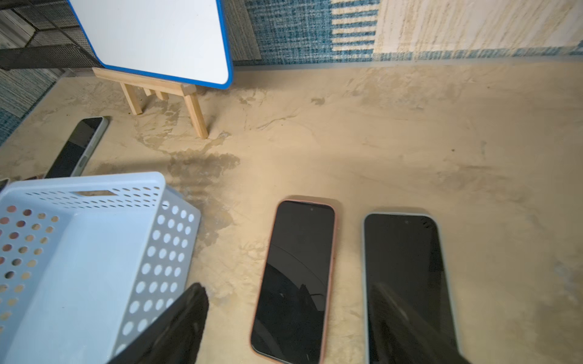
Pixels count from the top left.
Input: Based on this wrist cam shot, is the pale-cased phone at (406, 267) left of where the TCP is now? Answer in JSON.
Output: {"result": false}
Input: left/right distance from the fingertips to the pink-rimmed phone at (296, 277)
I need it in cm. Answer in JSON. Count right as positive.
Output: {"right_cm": 0.8}
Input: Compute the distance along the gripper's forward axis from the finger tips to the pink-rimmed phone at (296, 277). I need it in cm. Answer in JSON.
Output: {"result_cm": 9.1}
